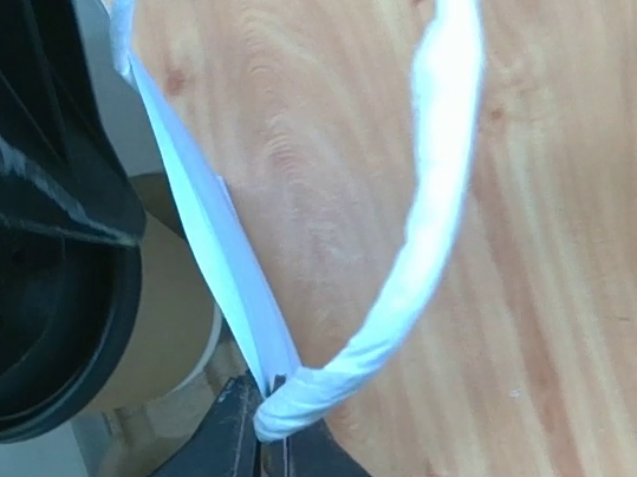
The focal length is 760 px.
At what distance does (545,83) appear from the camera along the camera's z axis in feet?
1.37

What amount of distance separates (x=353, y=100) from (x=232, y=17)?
8.7 centimetres

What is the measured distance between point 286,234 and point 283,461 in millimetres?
319

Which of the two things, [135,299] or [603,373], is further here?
[603,373]

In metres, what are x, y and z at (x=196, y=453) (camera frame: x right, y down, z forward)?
(-0.016, 0.029, 0.100)

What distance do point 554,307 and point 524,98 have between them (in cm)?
11.2

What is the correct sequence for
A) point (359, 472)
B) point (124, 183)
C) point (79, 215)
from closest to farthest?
point (359, 472) → point (79, 215) → point (124, 183)

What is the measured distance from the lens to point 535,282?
1.302 ft

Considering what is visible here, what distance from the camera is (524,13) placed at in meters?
0.43

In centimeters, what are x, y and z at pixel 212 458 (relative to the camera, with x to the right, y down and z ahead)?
(-1.4, 2.9, 9.8)

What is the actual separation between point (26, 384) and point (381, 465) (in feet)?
0.79

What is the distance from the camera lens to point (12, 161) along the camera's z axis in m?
0.12

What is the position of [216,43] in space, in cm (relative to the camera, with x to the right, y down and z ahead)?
(-5.8, -11.0, 44.2)

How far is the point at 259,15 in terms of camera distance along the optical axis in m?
0.44

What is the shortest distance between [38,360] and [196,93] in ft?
0.92

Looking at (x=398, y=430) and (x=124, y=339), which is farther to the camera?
(x=398, y=430)

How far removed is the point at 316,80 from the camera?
431mm

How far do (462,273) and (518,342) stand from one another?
0.04 meters

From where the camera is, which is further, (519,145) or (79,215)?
(519,145)

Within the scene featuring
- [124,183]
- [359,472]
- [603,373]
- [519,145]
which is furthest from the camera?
[519,145]

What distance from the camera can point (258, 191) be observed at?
0.42 metres

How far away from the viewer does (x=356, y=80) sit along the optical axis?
0.43 meters

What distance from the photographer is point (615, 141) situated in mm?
409
